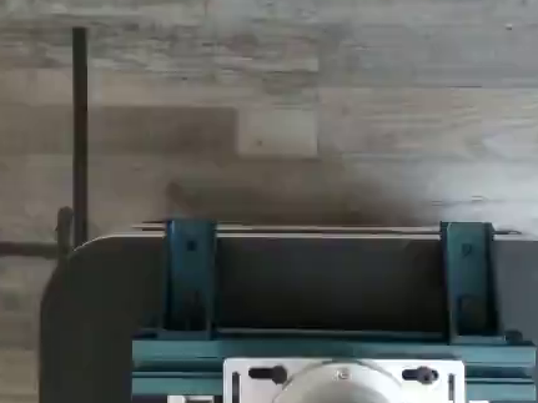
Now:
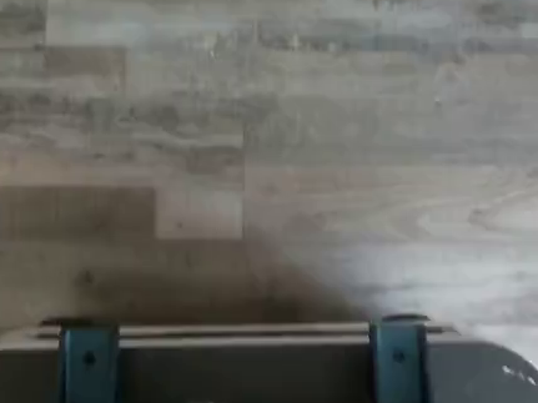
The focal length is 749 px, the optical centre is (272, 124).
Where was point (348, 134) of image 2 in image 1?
[420, 58]
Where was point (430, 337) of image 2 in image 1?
[496, 236]
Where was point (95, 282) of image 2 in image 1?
[183, 194]
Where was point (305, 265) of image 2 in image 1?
[376, 182]
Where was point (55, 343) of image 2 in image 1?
[160, 233]
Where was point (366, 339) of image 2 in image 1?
[436, 237]
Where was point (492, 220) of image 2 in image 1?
out of view
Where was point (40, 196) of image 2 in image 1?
[133, 115]
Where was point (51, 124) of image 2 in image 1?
[141, 49]
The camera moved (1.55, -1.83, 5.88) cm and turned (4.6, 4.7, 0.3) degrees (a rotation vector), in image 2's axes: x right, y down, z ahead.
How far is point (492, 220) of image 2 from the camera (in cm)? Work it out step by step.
In image 1: out of view, so can't triangulate
Depth by eye: about 94.5 cm
